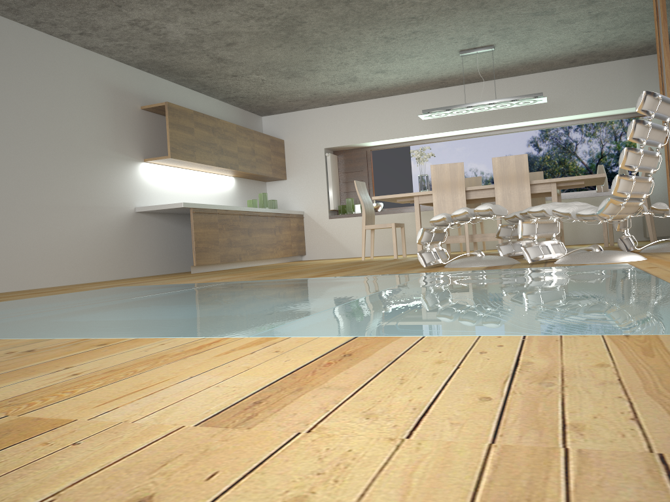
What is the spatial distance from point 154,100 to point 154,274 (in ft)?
6.98

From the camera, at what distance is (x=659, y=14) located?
5.10m

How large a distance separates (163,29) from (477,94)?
4.67 metres

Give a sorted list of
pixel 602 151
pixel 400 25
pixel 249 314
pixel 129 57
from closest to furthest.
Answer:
pixel 249 314 → pixel 400 25 → pixel 129 57 → pixel 602 151

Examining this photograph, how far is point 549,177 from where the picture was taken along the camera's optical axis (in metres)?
8.53

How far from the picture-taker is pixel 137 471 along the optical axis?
1.94 ft

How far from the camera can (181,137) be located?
272 inches

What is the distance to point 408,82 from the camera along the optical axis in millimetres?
8231

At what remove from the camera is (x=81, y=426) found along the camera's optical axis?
0.77 metres

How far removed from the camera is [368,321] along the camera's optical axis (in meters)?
1.59

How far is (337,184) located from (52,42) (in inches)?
194

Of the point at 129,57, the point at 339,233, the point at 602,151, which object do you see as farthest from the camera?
the point at 339,233

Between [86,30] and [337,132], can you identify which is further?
[337,132]

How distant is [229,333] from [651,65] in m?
7.98

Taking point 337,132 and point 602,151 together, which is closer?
point 602,151

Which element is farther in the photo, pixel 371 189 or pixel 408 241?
pixel 371 189

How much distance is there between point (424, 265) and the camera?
4159mm

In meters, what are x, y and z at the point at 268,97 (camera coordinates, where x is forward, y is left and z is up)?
(8.54, 0.98, 2.00)

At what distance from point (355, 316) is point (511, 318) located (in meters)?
0.46

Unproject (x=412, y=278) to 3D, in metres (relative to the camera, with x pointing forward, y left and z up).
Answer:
(3.29, -0.44, -0.25)

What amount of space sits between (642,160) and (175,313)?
285 cm

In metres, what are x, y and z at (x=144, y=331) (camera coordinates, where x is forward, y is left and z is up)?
(1.70, 0.56, -0.29)

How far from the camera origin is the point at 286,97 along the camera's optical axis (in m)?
8.60
